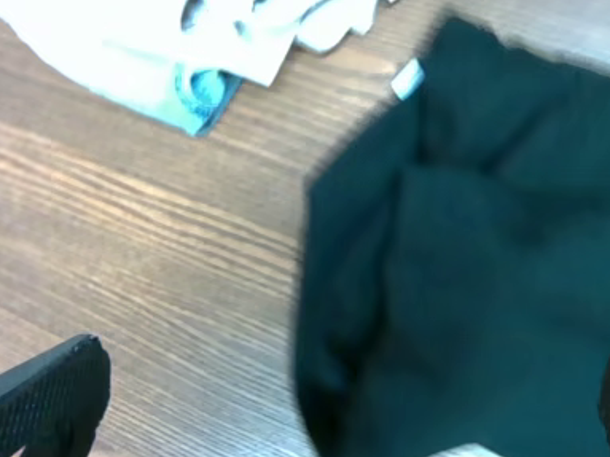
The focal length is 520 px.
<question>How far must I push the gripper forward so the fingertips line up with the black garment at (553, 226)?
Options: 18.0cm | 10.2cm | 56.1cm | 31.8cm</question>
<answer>18.0cm</answer>
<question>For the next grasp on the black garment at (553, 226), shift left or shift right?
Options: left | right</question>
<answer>right</answer>
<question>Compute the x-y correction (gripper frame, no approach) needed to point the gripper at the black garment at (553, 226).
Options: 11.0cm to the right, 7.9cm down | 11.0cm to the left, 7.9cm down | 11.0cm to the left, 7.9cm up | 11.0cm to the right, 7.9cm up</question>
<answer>11.0cm to the right, 7.9cm down</answer>
